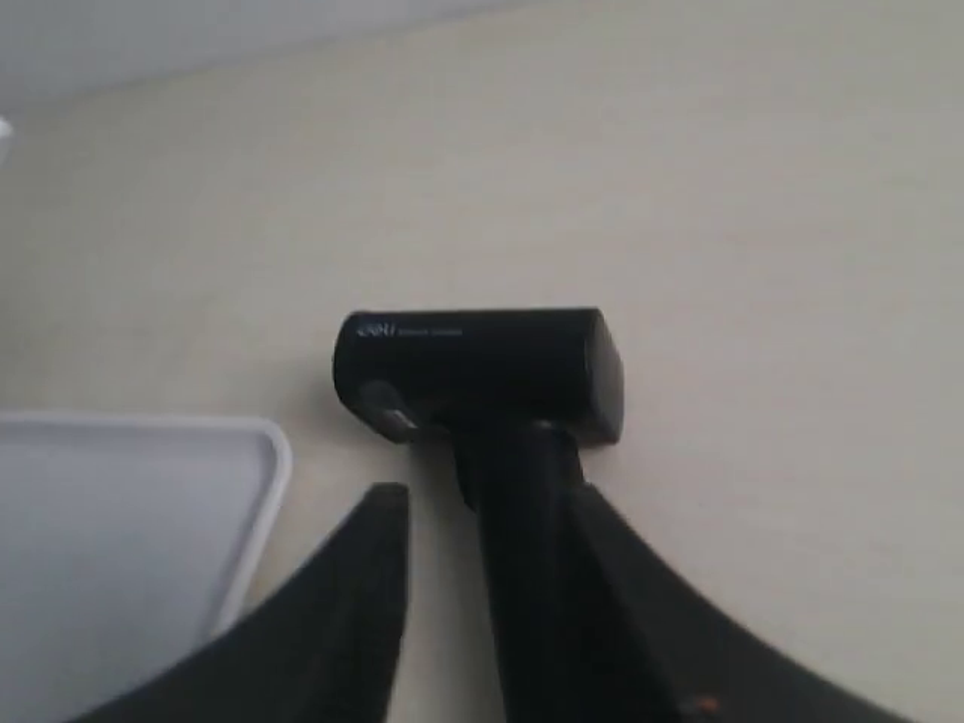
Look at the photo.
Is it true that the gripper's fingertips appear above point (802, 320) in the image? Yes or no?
no
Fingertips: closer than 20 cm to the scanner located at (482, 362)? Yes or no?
yes
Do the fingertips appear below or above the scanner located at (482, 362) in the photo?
below
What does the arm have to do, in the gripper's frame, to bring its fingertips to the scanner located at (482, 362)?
right 0.1 cm, down 2.2 cm, forward 12.8 cm
